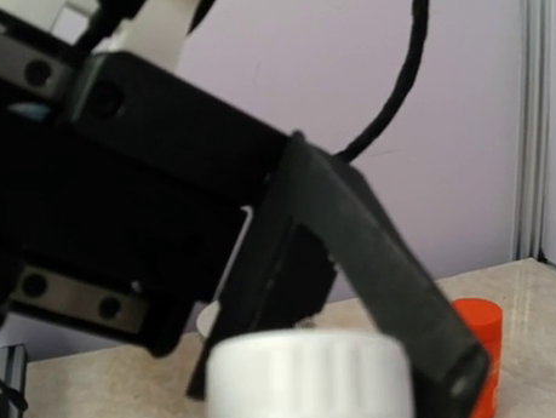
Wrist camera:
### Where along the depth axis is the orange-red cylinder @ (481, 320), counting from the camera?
It's about 50.3 cm away.

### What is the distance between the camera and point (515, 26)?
82.7 cm, roughly.

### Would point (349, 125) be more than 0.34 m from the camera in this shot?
Yes

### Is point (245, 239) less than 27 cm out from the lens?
Yes

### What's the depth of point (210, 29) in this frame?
It's 69.0 cm away.

